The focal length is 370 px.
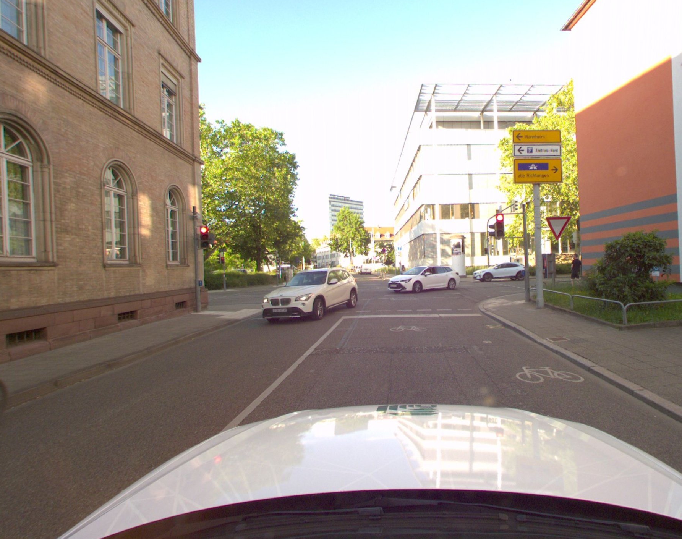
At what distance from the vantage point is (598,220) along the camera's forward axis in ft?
46.5

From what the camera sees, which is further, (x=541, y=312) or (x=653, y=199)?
(x=653, y=199)

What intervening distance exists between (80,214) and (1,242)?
1.77 metres

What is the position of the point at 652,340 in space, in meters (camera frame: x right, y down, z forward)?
(5.41, 1.23, 5.62)

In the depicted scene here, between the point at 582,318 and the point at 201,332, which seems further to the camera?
the point at 201,332

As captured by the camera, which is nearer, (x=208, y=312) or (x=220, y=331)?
(x=220, y=331)

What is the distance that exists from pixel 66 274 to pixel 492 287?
18523mm

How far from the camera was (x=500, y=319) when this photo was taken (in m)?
9.58

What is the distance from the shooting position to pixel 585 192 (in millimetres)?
14986

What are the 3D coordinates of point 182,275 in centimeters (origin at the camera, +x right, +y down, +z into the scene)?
(-553, 20, 1462)

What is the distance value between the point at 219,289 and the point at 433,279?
2211 cm

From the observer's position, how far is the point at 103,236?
10.5 meters

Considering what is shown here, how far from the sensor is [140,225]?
39.9 feet

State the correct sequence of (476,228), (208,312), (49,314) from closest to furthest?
(49,314) < (208,312) < (476,228)

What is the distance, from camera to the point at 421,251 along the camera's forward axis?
158 ft

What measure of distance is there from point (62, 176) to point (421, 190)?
40.8 m

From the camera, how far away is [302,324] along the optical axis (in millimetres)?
10739

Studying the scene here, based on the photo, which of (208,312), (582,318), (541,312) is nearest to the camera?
(582,318)

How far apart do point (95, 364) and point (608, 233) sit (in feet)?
54.6

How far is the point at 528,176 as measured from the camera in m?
10.3

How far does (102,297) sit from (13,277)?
2442 millimetres

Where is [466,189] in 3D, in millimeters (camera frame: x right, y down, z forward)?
(16303, -10125, 45363)

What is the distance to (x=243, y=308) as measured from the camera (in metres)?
16.3
